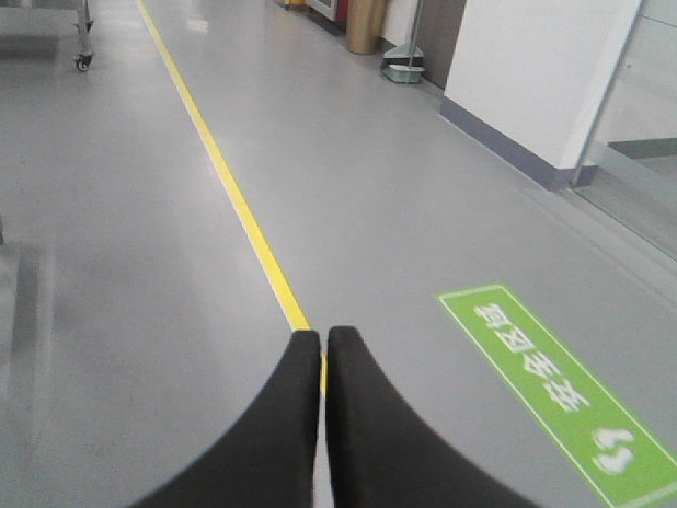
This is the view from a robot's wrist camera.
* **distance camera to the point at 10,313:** 1.46 metres
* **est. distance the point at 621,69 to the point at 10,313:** 2.40 metres
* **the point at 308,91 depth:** 3.25 metres
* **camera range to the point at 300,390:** 0.09 metres
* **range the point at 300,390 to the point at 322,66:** 3.88 metres
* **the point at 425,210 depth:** 2.23 metres
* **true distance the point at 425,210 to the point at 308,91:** 1.41 metres
